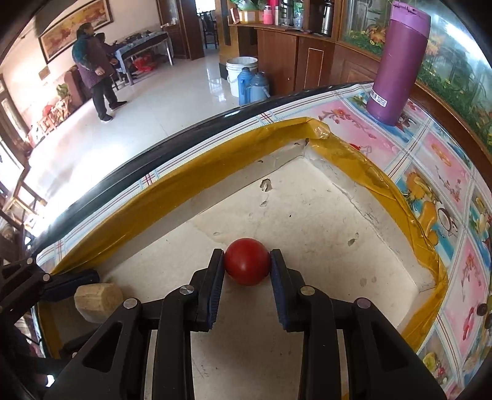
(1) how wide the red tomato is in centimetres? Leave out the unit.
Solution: 2.8
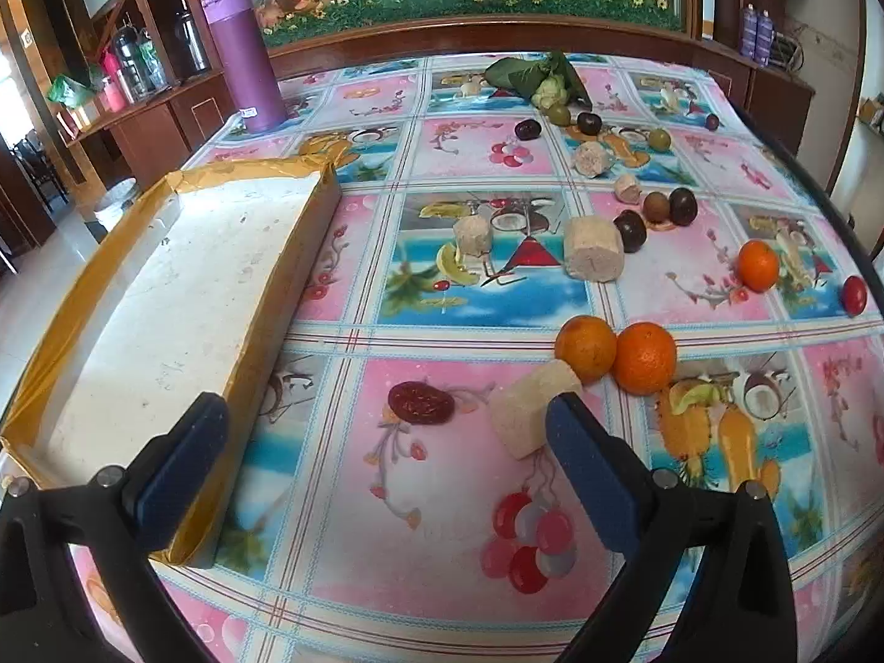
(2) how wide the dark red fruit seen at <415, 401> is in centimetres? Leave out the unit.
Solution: 2.0
